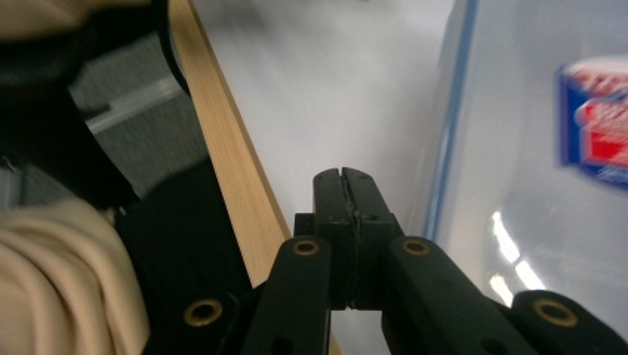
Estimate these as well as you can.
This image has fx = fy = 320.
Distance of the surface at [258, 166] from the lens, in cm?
20.5 centimetres
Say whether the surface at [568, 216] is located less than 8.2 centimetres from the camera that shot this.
no
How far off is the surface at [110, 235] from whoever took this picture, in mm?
291 millimetres
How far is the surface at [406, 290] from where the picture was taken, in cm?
6.3 centimetres
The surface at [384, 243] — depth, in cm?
8.2 centimetres
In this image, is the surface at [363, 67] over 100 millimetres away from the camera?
yes
